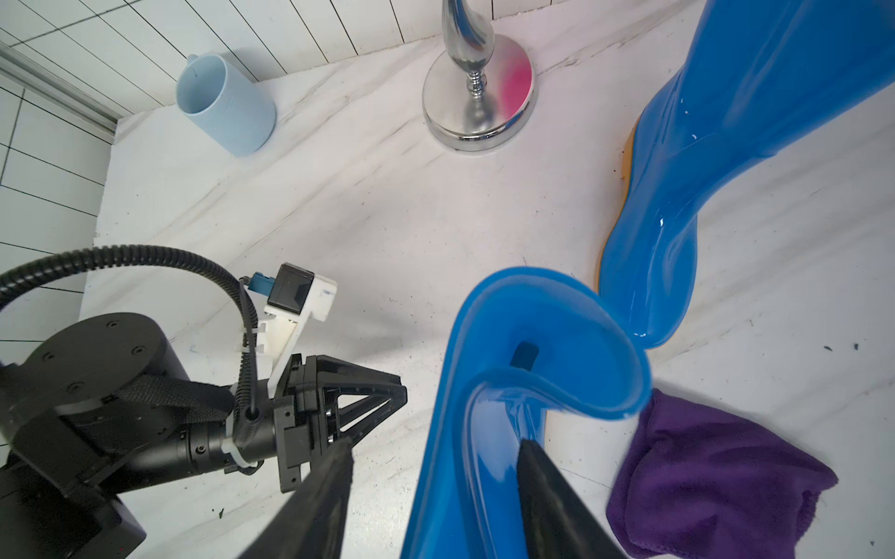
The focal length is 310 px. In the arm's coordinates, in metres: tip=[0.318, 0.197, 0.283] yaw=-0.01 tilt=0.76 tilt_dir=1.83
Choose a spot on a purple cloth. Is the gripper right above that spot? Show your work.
Purple cloth: pixel (702, 474)
Spot straight below the gripper: (502, 395)
Error right in the image ≈ 0.162 m
Error up in the image ≈ -0.051 m
Image right, in the arm's axes = (cos(yaw), sin(yaw)) = (cos(-0.01), sin(-0.01)) = (1.000, -0.010)
Image up, in the arm's axes = (-sin(yaw), cos(yaw)) = (0.010, 1.000)
Move = error right * image right + error up * image up = 0.162 * (1.000, -0.010) + (-0.051) * (0.010, 1.000) = (0.161, -0.053) m
Target = tip + move = (0.318, 0.197) + (0.161, -0.053) = (0.479, 0.144) m
Length of the move = sqrt(0.161^2 + (-0.053)^2) = 0.169 m
Lined up (within 0.02 m)? 0.169 >= 0.02, so no
